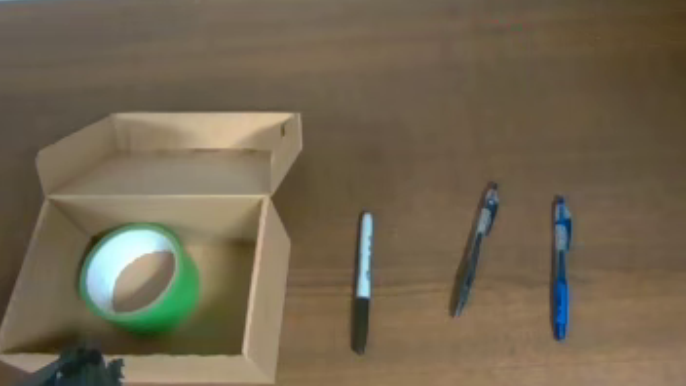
Vertical direction of the green roll at 137,240 from the box at 180,170 in the frame: down
The direction the green roll at 137,240 must move sideways to be horizontally centred in the image is right.
